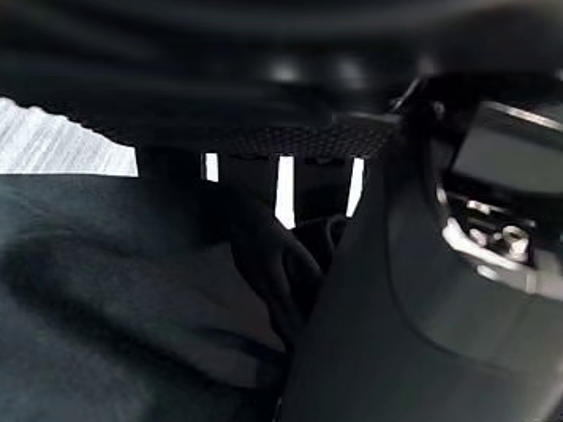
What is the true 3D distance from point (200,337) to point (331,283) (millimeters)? My estimate is 26 mm.
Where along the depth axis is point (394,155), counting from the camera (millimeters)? Approximately 61 mm.
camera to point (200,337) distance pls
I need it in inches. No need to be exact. It's roughly 3 in from the lens.
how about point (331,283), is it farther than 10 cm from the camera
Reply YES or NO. NO
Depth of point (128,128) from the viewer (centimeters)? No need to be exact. 8 cm from the camera.
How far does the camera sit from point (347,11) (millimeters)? Roughly 48 mm.
